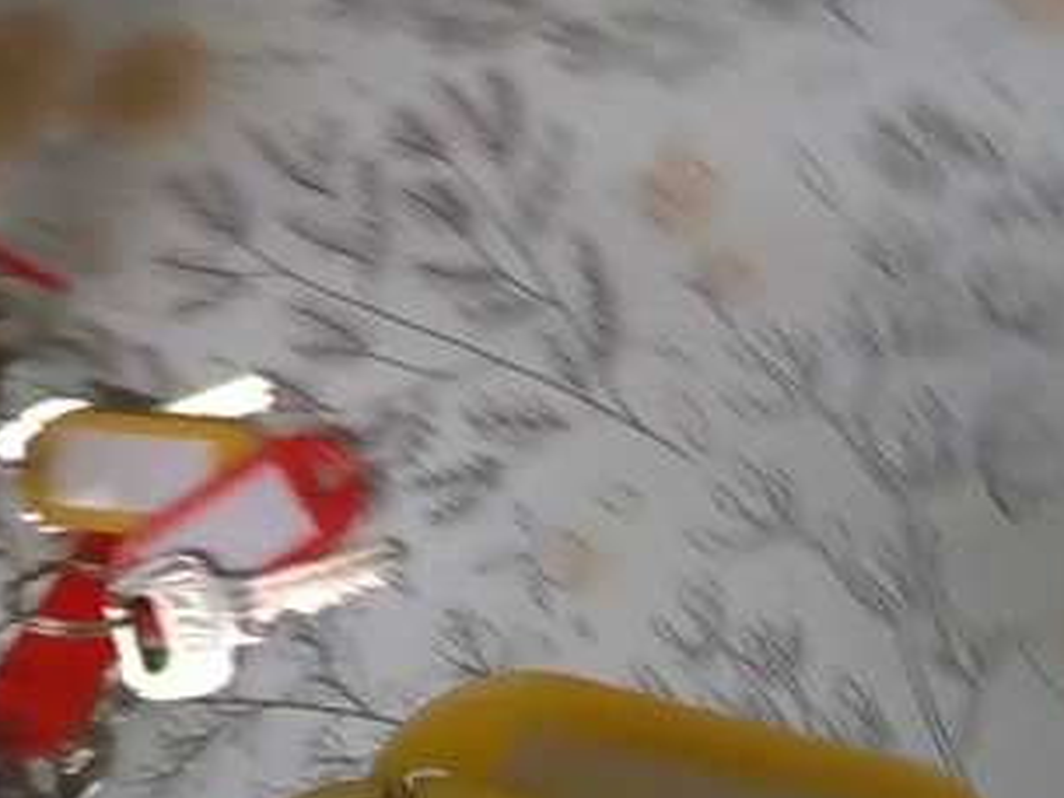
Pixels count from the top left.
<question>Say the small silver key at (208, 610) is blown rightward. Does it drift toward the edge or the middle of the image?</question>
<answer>the middle</answer>
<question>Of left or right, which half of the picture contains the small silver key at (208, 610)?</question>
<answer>left</answer>
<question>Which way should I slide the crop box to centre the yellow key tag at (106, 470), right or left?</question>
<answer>left</answer>
